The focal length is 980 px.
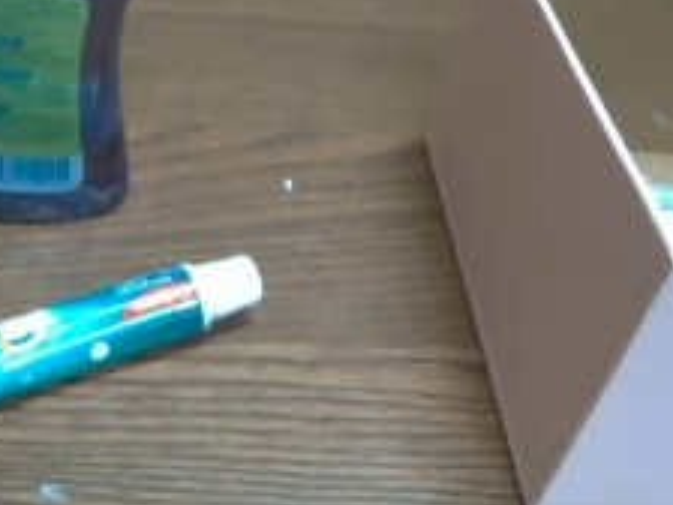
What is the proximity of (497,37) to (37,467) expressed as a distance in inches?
7.90

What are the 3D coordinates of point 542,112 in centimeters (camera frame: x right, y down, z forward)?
(6.0, -4.1, 28.9)

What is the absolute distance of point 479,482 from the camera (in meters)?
0.29

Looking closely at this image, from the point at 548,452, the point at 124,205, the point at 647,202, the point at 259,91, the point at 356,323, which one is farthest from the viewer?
the point at 259,91

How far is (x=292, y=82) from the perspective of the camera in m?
0.43

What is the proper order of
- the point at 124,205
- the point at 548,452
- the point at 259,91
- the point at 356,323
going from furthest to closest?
the point at 259,91 → the point at 124,205 → the point at 356,323 → the point at 548,452

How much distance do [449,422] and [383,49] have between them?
219mm

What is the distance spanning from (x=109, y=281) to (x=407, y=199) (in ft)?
0.41

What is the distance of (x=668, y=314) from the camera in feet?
0.74

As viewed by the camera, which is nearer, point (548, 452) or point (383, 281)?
point (548, 452)

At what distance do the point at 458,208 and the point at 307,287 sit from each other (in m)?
0.07

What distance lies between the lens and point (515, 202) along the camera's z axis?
307 mm

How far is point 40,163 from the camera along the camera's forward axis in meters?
0.32

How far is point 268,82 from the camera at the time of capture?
43.0 centimetres

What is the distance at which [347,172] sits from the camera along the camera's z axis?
39.2 cm

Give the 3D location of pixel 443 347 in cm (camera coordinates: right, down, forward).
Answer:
(3.5, 3.2, 33.0)

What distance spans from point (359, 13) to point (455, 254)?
17.6cm

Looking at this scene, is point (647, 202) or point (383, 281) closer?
point (647, 202)

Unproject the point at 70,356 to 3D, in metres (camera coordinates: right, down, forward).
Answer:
(-0.078, 0.030, 0.280)

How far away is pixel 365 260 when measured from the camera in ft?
1.17

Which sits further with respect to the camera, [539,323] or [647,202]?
[539,323]

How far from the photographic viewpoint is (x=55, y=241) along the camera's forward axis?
333 millimetres

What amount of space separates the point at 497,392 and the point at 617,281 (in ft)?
0.28
